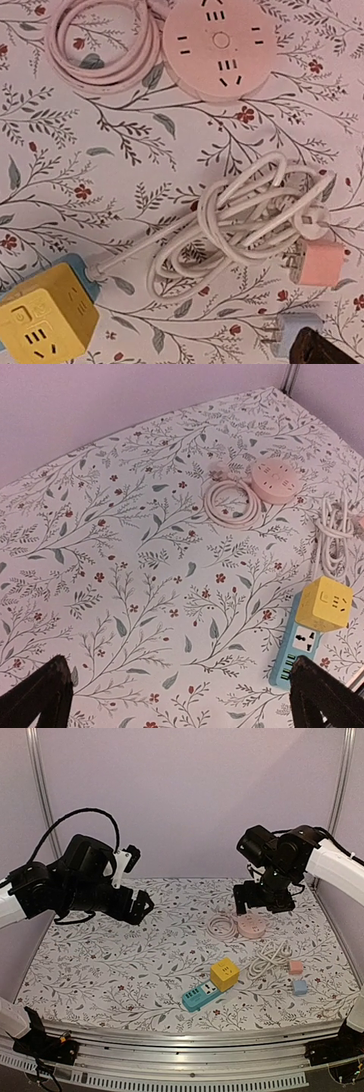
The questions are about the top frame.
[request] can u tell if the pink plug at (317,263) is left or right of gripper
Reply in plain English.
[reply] From the hand's current position, the pink plug at (317,263) is to the right.
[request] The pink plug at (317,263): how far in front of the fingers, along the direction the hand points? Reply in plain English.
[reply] Along where the gripper points, the separation between its tips and the pink plug at (317,263) is 16.1 cm.
